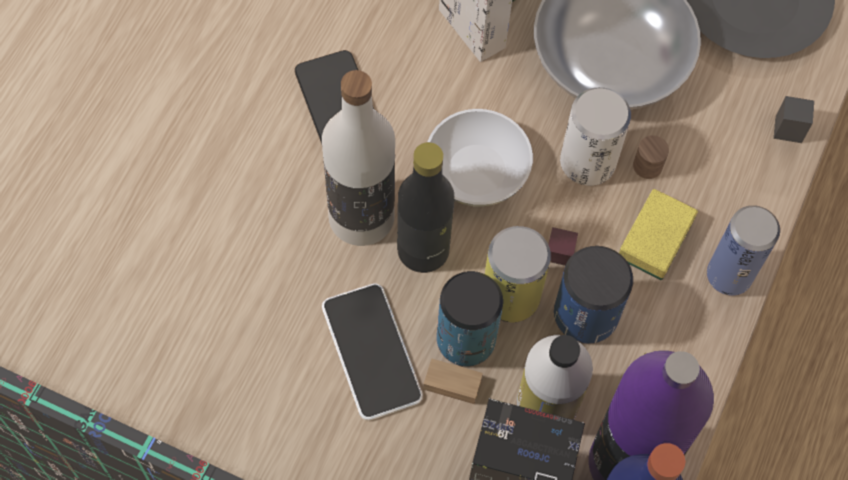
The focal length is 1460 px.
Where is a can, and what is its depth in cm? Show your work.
Location: (595, 136)
Edges: (567, 129), (622, 143)
Size in pixels = √((622 − 567)² + (143 − 129)²) = 57 px
Real size ≈ 6.3 cm
Distance = focal length × real size / size in pixels = 1460 × 6.3 / 57 = 161.4 cm
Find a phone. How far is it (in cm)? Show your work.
Location: (372, 352)
Edges: (351, 291), (394, 412)
Size in pixels = √((394 − 351)² + (412 − 291)²) = 128 px
Real size ≈ 14.8 cm
Distance = focal length × real size / size in pixels = 1460 × 14.8 / 128 = 168.8 cm
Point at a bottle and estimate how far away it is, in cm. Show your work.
Location: (359, 166)
Edges: (323, 157), (394, 157)
Size in pixels = 394 − 323 = 71 px
Real size ≈ 7.3 cm
Distance = focal length × real size / size in pixels = 1460 × 7.3 / 71 = 150.1 cm
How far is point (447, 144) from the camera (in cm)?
171.0
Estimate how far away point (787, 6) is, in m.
1.809
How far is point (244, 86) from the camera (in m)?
1.751
